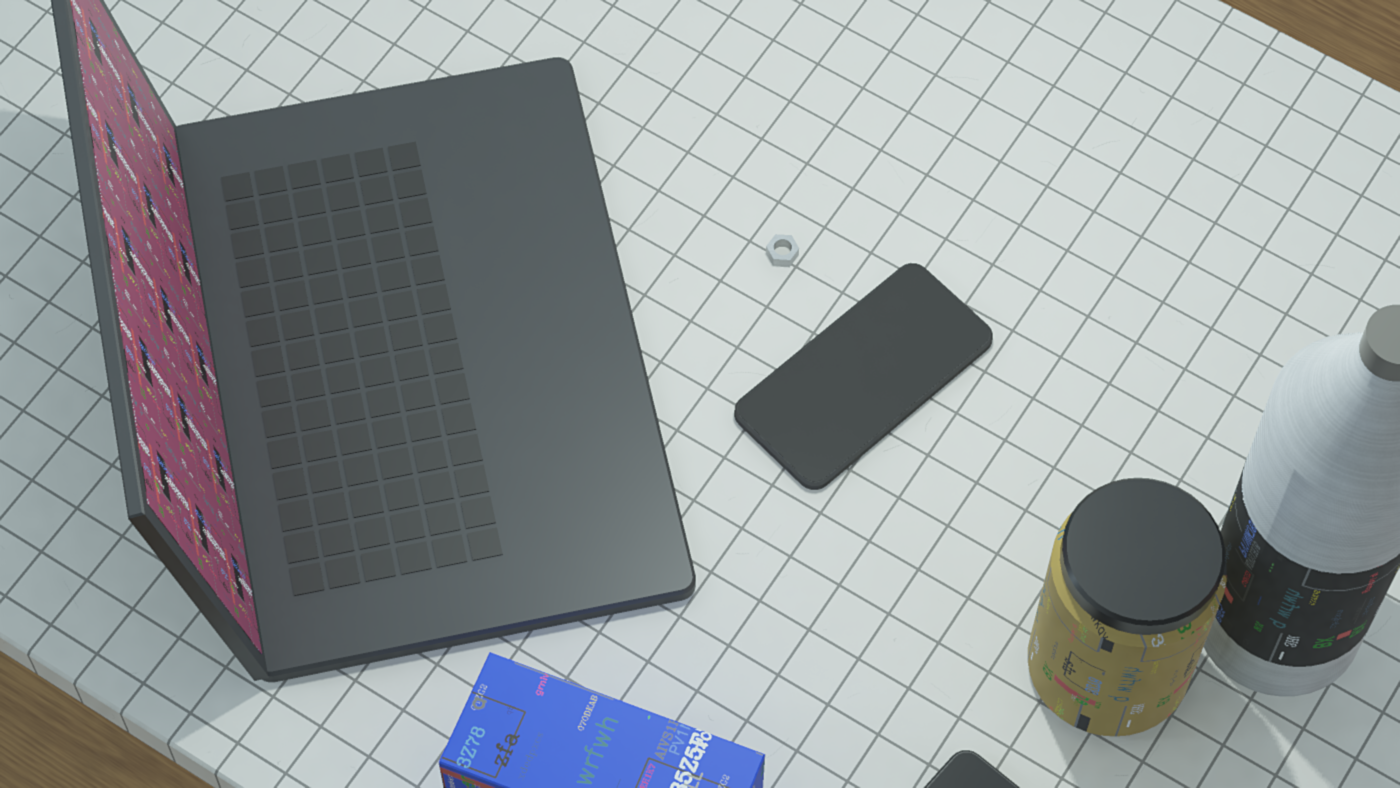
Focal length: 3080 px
* **the point at 60,707 or the nut at 782,242 farther away:** The point at 60,707.
* **distance camera to the phone at 863,376:** 1.68 m.
* **3D dist the laptop at 371,360 to the nut at 782,242:** 0.24 m.
* **deeper object, the point at 1369,44 vs the jar at 1126,606:** The point at 1369,44.
* **sensor-to-laptop at 371,360 distance:** 1.68 m.
